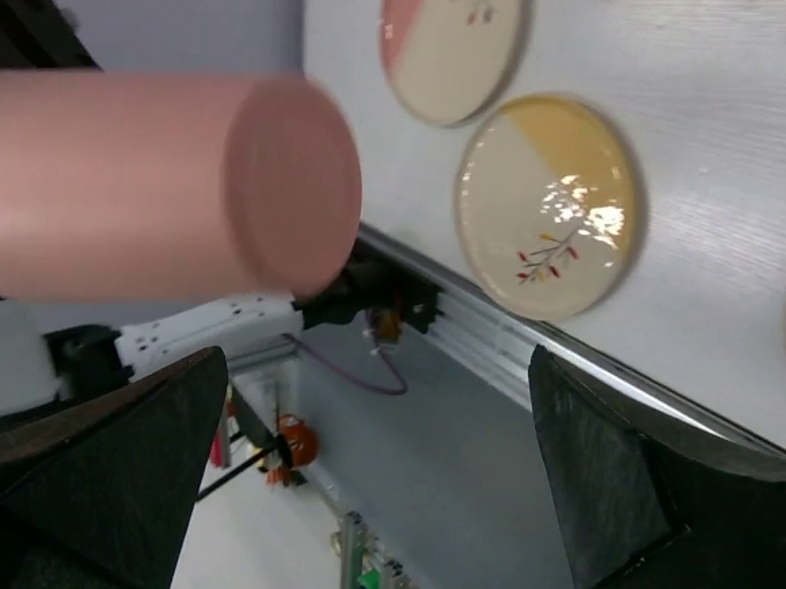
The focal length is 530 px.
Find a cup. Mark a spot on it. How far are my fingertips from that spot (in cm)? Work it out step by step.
Where the fingertips would meet: pixel (375, 356), depth ≈ 14.9 cm
Cup: pixel (154, 185), depth ≈ 14.3 cm
Forward = object depth - fingertip depth = 14.3 - 14.9 = -0.6 cm
Right of the fingertips ≈ -6.0 cm
Down from the fingertips ≈ -4.7 cm
Total distance = √(forward² + right² + down²) = √((-0.6)² + (-6.0)² + (-4.7)²) = 7.6 cm
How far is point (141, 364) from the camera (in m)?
0.541
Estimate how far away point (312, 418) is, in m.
1.030
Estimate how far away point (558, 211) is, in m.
0.484
